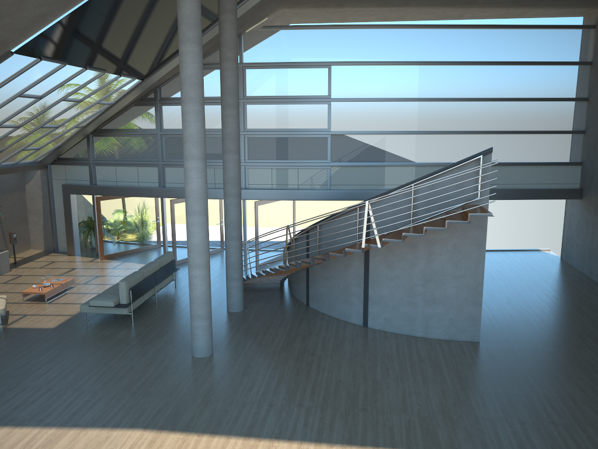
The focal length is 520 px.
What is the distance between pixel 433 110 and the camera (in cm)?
1439

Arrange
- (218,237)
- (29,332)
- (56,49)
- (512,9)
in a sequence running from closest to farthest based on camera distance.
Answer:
(56,49) < (29,332) < (512,9) < (218,237)

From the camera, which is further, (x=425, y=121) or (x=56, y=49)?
(x=425, y=121)

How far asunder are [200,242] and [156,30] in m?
4.98

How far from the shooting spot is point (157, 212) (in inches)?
686

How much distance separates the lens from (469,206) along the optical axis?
8943mm

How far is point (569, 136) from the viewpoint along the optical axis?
48.3 ft

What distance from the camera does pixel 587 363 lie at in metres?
8.88

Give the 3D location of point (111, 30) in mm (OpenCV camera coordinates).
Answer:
(-3521, -3641, 9712)

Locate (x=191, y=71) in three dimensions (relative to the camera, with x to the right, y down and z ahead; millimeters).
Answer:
(-1723, -2442, 8282)

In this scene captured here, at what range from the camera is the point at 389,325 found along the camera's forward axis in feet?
33.6

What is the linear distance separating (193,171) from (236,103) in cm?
272

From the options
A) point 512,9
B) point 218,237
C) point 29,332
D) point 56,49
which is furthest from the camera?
point 218,237

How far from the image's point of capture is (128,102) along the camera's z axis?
14420 mm

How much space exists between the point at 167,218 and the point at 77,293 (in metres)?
10.9

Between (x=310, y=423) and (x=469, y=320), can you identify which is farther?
(x=469, y=320)

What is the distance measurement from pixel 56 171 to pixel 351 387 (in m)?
12.8

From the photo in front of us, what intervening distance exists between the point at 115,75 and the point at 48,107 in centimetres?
168

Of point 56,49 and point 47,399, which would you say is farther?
point 56,49

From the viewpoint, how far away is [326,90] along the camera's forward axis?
1429 centimetres

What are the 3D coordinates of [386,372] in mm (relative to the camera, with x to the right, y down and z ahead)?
(1456, 2452, 8577)

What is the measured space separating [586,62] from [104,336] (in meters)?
14.1

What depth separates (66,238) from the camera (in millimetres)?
16499
